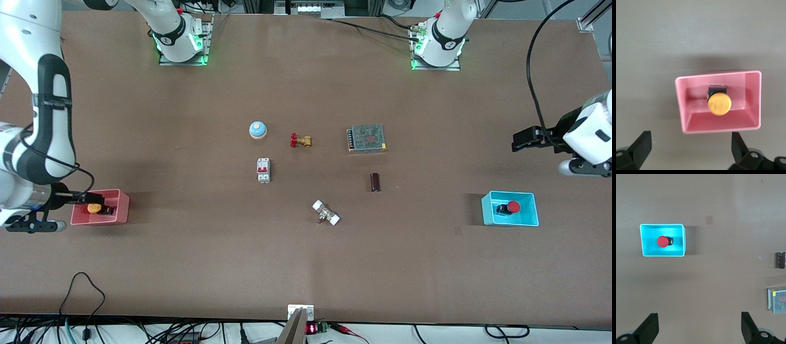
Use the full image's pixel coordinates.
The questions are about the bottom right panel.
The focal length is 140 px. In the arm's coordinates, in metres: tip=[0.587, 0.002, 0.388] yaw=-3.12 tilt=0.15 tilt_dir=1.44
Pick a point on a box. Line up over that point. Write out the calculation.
Box: pixel (684, 239)
Going straight down, the gripper lands at: (709, 254)
Error right in the image: about -0.087 m
Error up in the image: about 0.060 m
Image right, in the arm's axes = (cos(yaw), sin(yaw)) = (cos(-3.12), sin(-3.12)) = (-1.000, -0.022)
Image up, in the arm's axes = (-sin(yaw), cos(yaw)) = (0.022, -1.000)
Move = error right * image right + error up * image up = -0.087 * (-1.000, -0.022) + 0.060 * (0.022, -1.000) = (0.088, -0.058) m
New position = tip + move = (0.587, 0.002) + (0.088, -0.058) = (0.675, -0.056) m
Length of the move = sqrt(0.088^2 + (-0.058)^2) = 0.105 m
Lined up to begin with (within 0.02 m)? 0.105 >= 0.02, so no
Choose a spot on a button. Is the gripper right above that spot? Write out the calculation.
Button: pixel (662, 241)
Going straight down, the gripper lands at: (709, 254)
Error right in the image: about -0.153 m
Error up in the image: about 0.057 m
Image right, in the arm's axes = (cos(yaw), sin(yaw)) = (cos(-3.12), sin(-3.12)) = (-1.000, -0.022)
Image up, in the arm's axes = (-sin(yaw), cos(yaw)) = (0.022, -1.000)
Move = error right * image right + error up * image up = -0.153 * (-1.000, -0.022) + 0.057 * (0.022, -1.000) = (0.154, -0.054) m
New position = tip + move = (0.587, 0.002) + (0.154, -0.054) = (0.741, -0.052) m
Length of the move = sqrt(0.154^2 + (-0.054)^2) = 0.163 m
Lined up (within 0.02 m)? 0.163 >= 0.02, so no
